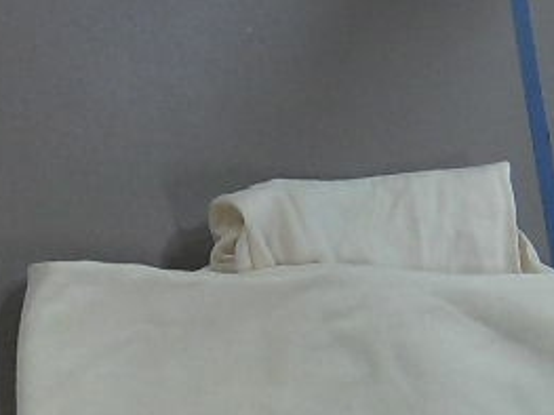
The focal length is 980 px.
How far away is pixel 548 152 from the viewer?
0.435m

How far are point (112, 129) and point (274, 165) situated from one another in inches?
2.50

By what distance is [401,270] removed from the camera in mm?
356

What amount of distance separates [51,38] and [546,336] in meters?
0.206

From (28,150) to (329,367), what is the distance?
122 mm

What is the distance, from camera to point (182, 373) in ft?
1.002

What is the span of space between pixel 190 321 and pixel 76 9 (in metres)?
0.119

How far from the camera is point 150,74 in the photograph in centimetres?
34.8

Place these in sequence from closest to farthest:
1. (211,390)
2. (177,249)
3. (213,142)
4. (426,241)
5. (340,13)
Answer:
1. (211,390)
2. (177,249)
3. (213,142)
4. (426,241)
5. (340,13)

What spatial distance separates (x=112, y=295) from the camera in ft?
0.971

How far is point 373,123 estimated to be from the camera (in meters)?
0.393

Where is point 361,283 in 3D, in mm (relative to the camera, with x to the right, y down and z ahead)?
(28, 26, 339)

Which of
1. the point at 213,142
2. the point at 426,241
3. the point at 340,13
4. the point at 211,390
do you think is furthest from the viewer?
the point at 340,13

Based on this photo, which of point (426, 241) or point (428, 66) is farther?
point (428, 66)

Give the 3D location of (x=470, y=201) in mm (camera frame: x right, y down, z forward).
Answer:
(73, -2, 388)

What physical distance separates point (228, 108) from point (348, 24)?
0.244ft

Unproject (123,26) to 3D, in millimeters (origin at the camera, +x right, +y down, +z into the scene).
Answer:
(-55, -64, 350)

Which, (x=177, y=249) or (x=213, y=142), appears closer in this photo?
(x=177, y=249)

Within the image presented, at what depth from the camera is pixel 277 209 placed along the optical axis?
328 millimetres

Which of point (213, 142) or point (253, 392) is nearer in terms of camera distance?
point (253, 392)

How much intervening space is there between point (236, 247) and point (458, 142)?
0.413ft

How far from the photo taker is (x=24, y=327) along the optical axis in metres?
0.281

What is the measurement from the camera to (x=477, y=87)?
42.9 centimetres
